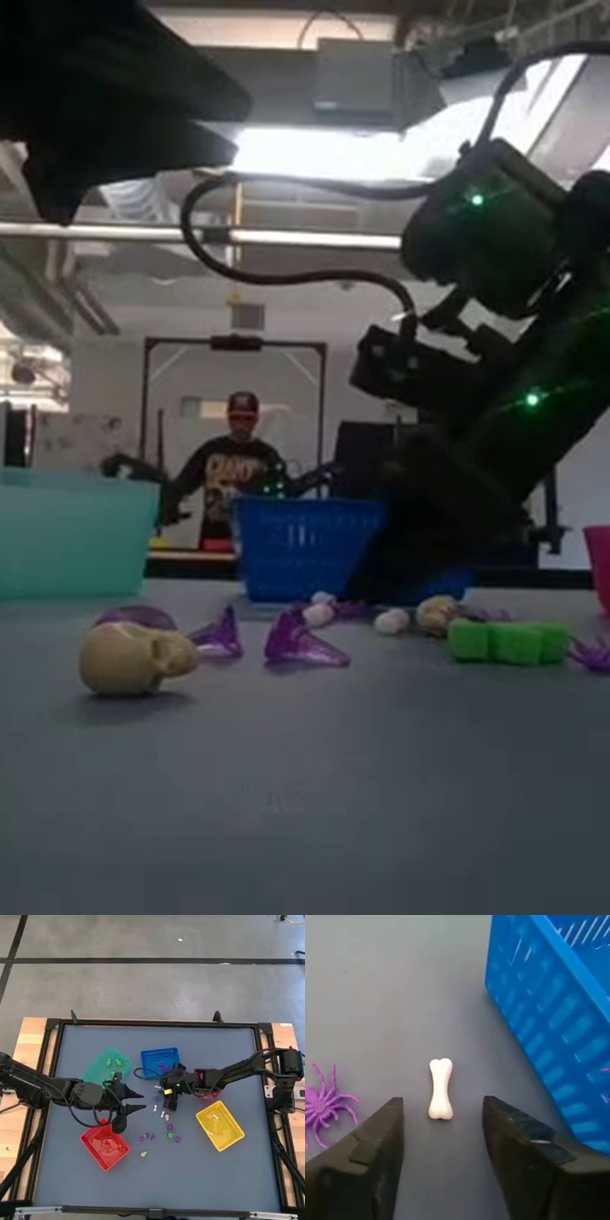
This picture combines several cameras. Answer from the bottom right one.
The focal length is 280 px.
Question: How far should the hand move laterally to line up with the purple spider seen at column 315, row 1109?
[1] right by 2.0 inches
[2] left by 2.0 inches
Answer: 2

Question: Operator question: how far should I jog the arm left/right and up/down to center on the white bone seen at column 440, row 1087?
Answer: left by 0.1 inches and up by 0.3 inches

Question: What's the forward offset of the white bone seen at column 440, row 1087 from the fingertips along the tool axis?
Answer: 0.2 inches

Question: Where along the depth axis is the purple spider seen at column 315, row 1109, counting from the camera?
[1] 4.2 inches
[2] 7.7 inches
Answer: 1

